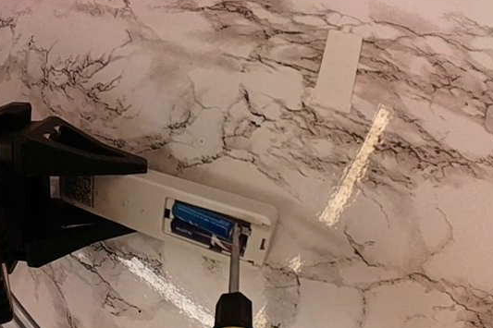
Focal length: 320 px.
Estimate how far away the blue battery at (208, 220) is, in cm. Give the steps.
Real span ≈ 3.7 cm
Opposite edges: (173, 205), (232, 231)
Span in the image = sqrt((232 - 173)^2 + (231 - 205)^2) = 64 px
Depth = focal length * real span / span in the image = 320 * 3.7 / 64 = 18.5 cm
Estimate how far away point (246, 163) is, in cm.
20.0
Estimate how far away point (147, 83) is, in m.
0.231
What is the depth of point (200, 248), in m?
0.181
